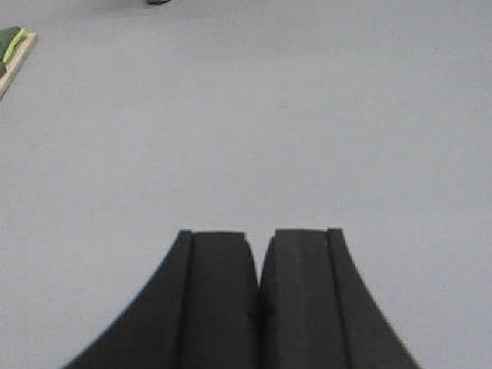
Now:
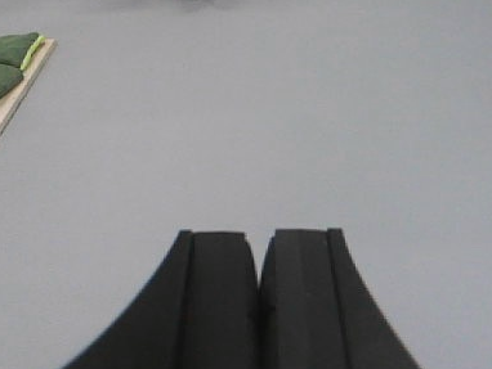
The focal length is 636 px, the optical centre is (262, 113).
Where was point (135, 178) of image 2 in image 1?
[119, 161]
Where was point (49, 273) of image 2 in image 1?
[37, 250]
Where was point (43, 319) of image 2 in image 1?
[32, 293]
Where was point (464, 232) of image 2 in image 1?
[431, 200]
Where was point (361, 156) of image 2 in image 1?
[335, 134]
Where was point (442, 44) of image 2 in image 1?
[411, 29]
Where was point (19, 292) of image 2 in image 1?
[9, 269]
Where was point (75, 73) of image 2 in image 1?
[57, 65]
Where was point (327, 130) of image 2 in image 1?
[303, 112]
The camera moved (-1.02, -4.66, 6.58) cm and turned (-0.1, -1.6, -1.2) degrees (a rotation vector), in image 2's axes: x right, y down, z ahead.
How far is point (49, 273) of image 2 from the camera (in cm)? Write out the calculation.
Same point in image 1: (37, 250)
Lens distortion: small
With the camera's turn undone = (37, 250) rotated by (0.1, 1.6, 1.2) degrees = (54, 243)
Shift in y = 243 − 273 = -30 px
Pixels from centre = 243 − 113 = 130 px
Depth = (focal length × move down − pixels from centre × move ahead) / shift = (636 × (-4.66) − 130 × 6.58) / (-30) = (-2963.76 − 855.4) / (-30) = -3819.16 / (-30) = 127.3 cm
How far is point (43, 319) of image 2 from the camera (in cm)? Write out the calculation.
Same point in image 1: (32, 293)
Lens distortion: small
With the camera's turn undone = (32, 293) rotated by (0.1, 1.6, 1.2) degrees = (48, 285)
Shift in y = 285 − 319 = -34 px
Pixels from centre = 285 − 113 = 172 px
Depth = (focal length × move down − pixels from centre × move ahead) / shift = (636 × (-4.66) − 172 × 6.58) / (-34) = (-2963.76 − 1131.76) / (-34) = -4095.52 / (-34) = 120.5 cm
